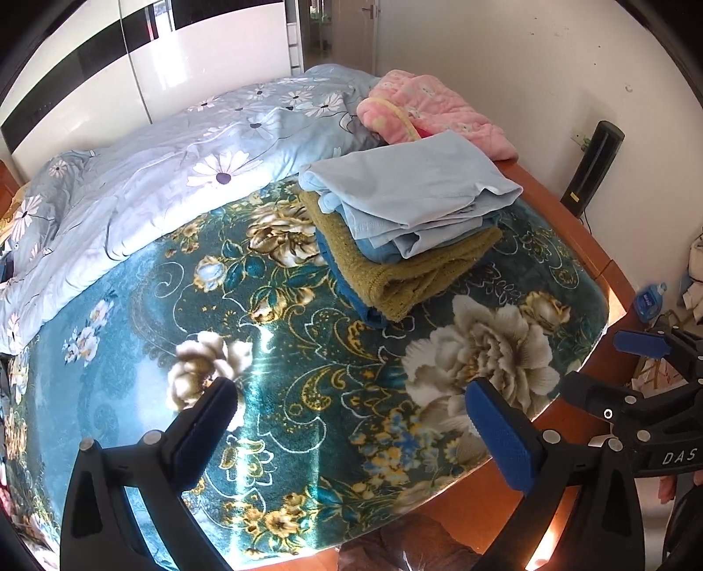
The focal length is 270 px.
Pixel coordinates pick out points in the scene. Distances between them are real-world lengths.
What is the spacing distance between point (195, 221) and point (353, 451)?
0.54m

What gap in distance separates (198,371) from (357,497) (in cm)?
28.0

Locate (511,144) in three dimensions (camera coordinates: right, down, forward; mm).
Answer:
(454, -434, 567)

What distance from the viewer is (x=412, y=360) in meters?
0.35

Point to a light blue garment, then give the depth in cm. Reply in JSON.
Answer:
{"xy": [413, 180], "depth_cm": 27.5}

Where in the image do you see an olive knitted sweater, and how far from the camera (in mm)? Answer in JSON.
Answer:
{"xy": [422, 268], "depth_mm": 287}

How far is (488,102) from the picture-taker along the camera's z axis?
1224 millimetres

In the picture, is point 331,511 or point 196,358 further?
point 196,358

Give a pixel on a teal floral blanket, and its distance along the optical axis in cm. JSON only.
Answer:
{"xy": [281, 360], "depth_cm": 35.1}

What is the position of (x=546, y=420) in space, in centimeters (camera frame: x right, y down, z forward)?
(29.2, 18.1, 29.1)

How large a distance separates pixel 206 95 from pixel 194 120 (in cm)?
60.2

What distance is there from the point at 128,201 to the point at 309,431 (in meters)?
0.69

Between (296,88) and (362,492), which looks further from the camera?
(296,88)

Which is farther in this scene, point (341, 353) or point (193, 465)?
point (341, 353)

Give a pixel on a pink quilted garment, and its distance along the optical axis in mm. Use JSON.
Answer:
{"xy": [431, 110], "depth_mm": 556}

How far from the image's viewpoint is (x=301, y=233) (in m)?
0.46

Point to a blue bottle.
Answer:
(650, 301)

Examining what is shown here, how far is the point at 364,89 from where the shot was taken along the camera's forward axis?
2.188 ft

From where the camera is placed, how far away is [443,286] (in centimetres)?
33.4

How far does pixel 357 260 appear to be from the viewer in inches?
11.30

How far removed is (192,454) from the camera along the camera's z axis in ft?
0.22

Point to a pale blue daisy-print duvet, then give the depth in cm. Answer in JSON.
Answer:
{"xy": [145, 185], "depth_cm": 50.7}

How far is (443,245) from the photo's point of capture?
290mm
